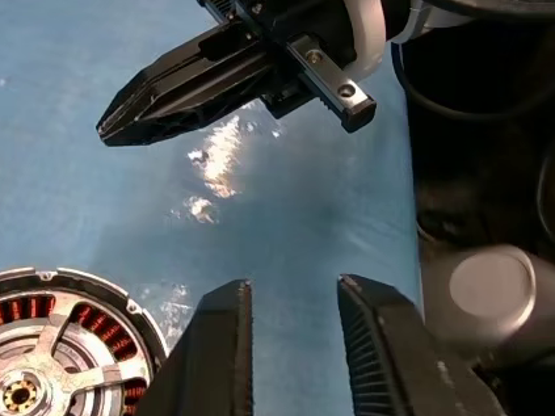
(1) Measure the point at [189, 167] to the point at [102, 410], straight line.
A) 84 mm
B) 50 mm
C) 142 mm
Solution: C
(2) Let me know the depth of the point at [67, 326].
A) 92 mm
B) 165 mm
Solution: B
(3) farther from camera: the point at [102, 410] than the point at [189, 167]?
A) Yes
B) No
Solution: B
